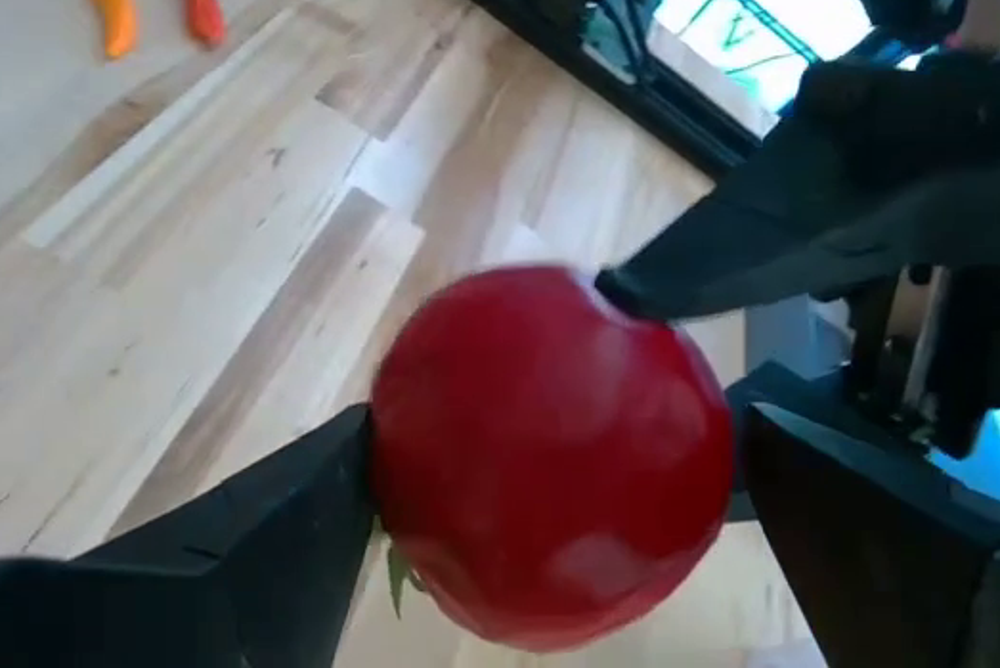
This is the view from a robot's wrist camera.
If the red tomato seen at x=551, y=450 tows the pepper seen at x=123, y=20 behind it, which way is the pair heading in the image, left or right?
Answer:
Right
Suppose the robot picks up the red tomato seen at x=551, y=450, then the pepper seen at x=123, y=20. Which way does its hand move between the picks, right or left?
Answer:
Left
